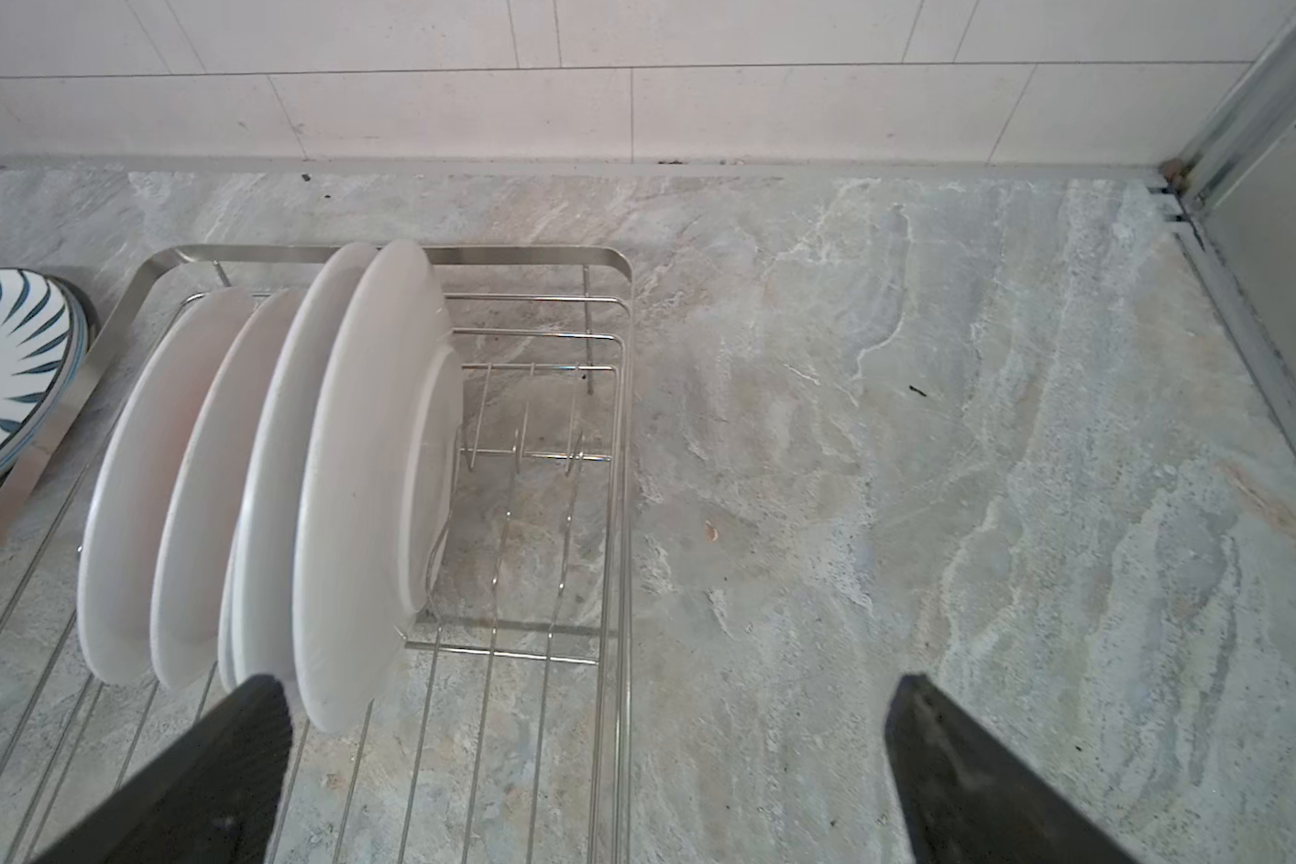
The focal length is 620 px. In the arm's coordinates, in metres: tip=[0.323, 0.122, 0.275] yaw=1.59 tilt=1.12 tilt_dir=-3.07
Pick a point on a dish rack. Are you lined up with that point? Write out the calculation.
Dish rack: pixel (477, 769)
Where the gripper would land if lowered vertically: (635, 813)
Offset right in the image ≈ -0.081 m
Offset up in the image ≈ 0.017 m
Image right, in the arm's axes = (cos(yaw), sin(yaw)) = (cos(1.59), sin(1.59)) = (-0.019, 1.000)
Image up, in the arm's axes = (-sin(yaw), cos(yaw)) = (-1.000, -0.019)
Move = offset right × image right + offset up × image up = -0.081 × (-0.019, 1.000) + 0.017 × (-1.000, -0.019) = (-0.015, -0.081) m
New position = tip + move = (0.323, 0.122) + (-0.015, -0.081) = (0.308, 0.041) m
Distance to move = √((-0.015)² + (-0.081)²) = 0.082 m
Lined up (within 0.02 m)? 0.082 ≥ 0.02, so no
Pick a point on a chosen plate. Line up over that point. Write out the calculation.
Chosen plate: pixel (141, 464)
Where the gripper would land if lowered vertically: (635, 813)
Offset right in the image ≈ -0.179 m
Offset up in the image ≈ 0.093 m
Image right, in the arm's axes = (cos(yaw), sin(yaw)) = (cos(1.59), sin(1.59)) = (-0.019, 1.000)
Image up, in the arm's axes = (-sin(yaw), cos(yaw)) = (-1.000, -0.019)
Move = offset right × image right + offset up × image up = -0.179 × (-0.019, 1.000) + 0.093 × (-1.000, -0.019) = (-0.090, -0.181) m
New position = tip + move = (0.323, 0.122) + (-0.090, -0.181) = (0.233, -0.059) m
Distance to move = √((-0.090)² + (-0.181)²) = 0.202 m
Lined up before the move (within 0.02 m)? 0.202 ≥ 0.02, so no
